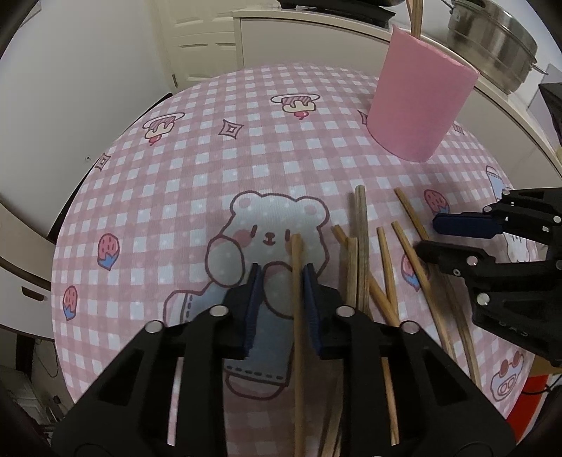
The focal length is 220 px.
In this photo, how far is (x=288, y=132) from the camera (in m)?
0.187

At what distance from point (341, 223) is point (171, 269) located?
0.386ft

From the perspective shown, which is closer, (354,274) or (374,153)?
(354,274)

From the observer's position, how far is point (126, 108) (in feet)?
3.398

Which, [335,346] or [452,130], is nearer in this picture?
[335,346]

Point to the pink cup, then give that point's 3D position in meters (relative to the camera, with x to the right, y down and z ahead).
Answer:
(417, 98), at (0.103, -0.091, 0.125)

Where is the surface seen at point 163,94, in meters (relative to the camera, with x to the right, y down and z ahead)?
(-0.896, -0.925, 1.268)

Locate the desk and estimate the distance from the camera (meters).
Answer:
(197, 183), 0.159 meters

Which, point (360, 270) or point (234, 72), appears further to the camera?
point (234, 72)

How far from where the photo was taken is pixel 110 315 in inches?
4.16

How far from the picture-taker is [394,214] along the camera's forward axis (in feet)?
0.488

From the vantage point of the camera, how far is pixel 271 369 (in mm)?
100

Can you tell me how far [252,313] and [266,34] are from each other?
52.6 cm

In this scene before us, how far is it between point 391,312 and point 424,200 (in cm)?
9.9

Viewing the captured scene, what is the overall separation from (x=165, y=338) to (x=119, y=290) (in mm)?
92

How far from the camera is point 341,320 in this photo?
74mm

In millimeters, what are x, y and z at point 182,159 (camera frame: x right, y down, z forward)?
(-87, -50, 171)

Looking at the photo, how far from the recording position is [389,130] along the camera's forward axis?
16.7 centimetres

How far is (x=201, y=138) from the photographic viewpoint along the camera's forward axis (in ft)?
0.604
